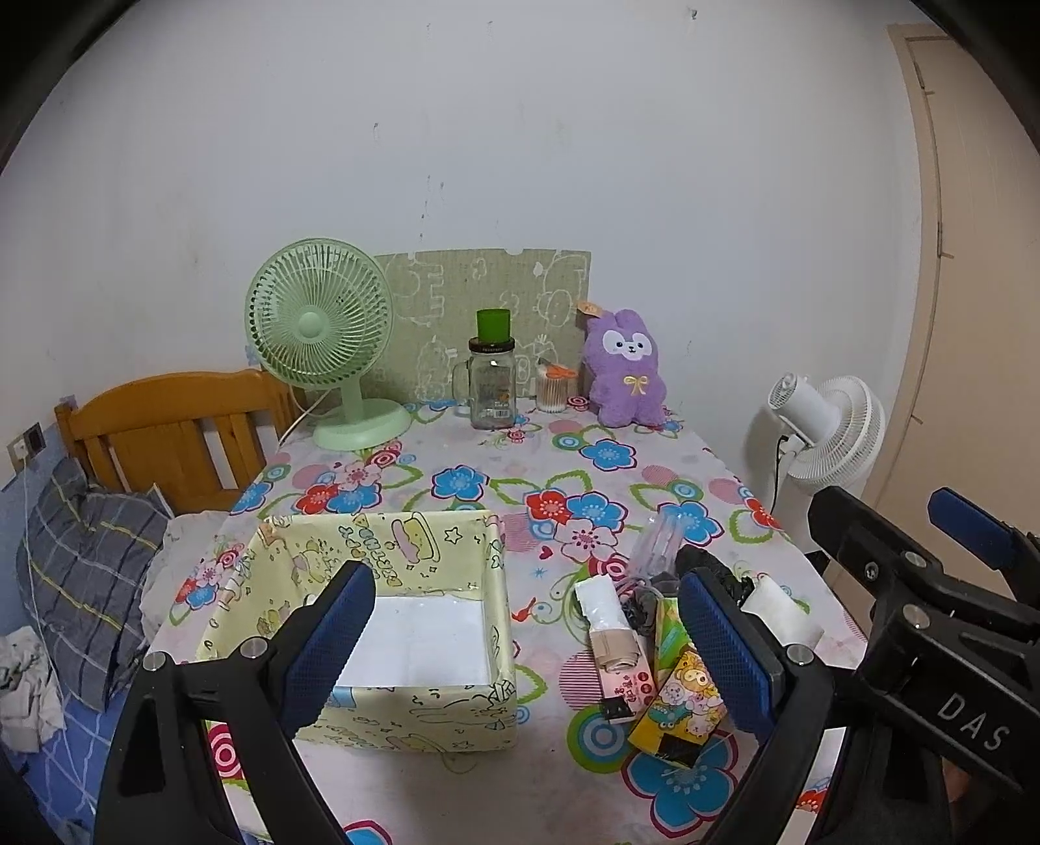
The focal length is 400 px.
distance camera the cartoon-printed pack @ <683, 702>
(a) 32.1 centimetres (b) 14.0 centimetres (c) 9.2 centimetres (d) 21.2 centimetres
(d)

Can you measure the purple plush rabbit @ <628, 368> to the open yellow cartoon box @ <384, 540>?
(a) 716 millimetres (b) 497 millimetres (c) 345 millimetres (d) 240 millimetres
(b)

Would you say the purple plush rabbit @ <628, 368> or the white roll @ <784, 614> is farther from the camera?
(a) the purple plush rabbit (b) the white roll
(a)

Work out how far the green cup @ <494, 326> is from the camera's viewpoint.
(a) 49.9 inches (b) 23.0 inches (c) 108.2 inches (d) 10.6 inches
(b)

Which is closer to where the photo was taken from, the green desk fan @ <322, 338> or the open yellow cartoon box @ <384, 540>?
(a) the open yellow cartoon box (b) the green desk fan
(a)

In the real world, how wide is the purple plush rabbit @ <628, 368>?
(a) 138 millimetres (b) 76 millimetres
(a)

